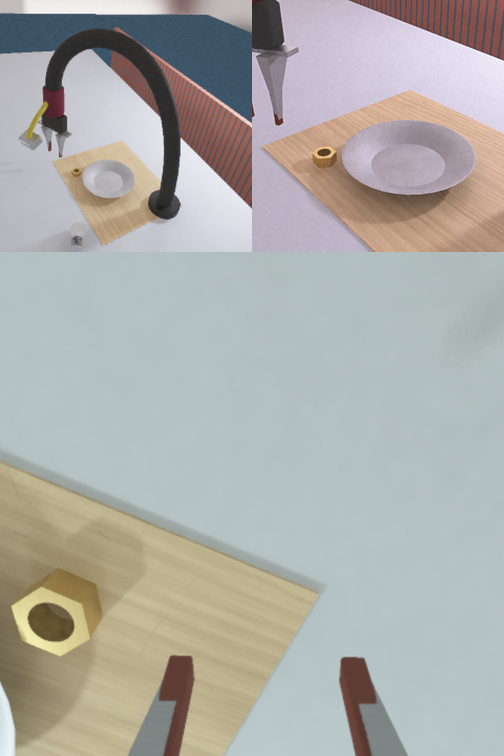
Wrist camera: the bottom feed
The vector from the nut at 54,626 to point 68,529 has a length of 4 centimeters.
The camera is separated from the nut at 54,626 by 16 centimeters.
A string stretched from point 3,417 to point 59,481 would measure 3 centimeters.
